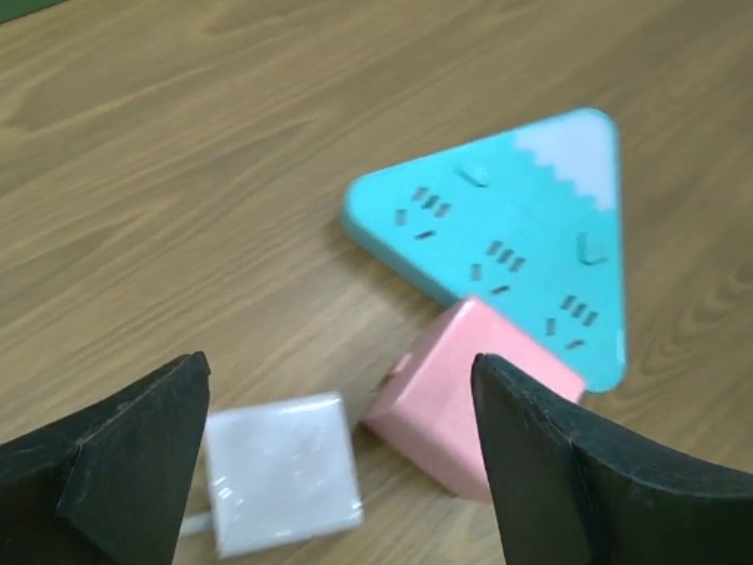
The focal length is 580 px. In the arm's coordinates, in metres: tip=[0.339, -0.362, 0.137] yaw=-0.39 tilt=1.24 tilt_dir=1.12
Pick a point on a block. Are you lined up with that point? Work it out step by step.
Block: pixel (280, 463)
Going straight down, the gripper lands at: (306, 415)
Gap right in the image ~ -0.009 m
Gap up in the image ~ -0.018 m
Image right, in the arm's axes = (cos(yaw), sin(yaw)) = (cos(-0.39), sin(-0.39)) = (0.925, -0.380)
Image up, in the arm's axes = (-sin(yaw), cos(yaw)) = (0.380, 0.925)
Move = gap right * image right + gap up * image up = -0.009 * (0.925, -0.380) + (-0.018) * (0.380, 0.925) = (-0.015, -0.013) m
Goal = tip + move = (0.339, -0.362) + (-0.015, -0.013) = (0.324, -0.375) m
Distance to move = sqrt((-0.015)**2 + (-0.013)**2) = 0.01985 m
Lined up (within 0.02 m)? 0.01985 < 0.02, so yes
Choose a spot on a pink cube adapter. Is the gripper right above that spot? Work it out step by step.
Pink cube adapter: pixel (423, 410)
Going straight down, the gripper lands at: (306, 415)
Gap right in the image ~ 0.039 m
Gap up in the image ~ -0.001 m
Image right, in the arm's axes = (cos(yaw), sin(yaw)) = (cos(-0.39), sin(-0.39)) = (0.925, -0.380)
Image up, in the arm's axes = (-sin(yaw), cos(yaw)) = (0.380, 0.925)
Move = gap right * image right + gap up * image up = 0.039 * (0.925, -0.380) + (-0.001) * (0.380, 0.925) = (0.036, -0.016) m
Goal = tip + move = (0.339, -0.362) + (0.036, -0.016) = (0.375, -0.378) m
Distance to move = sqrt(0.036**2 + (-0.016)**2) = 0.039 m
Lined up (within 0.02 m)? 0.039 >= 0.02, so no
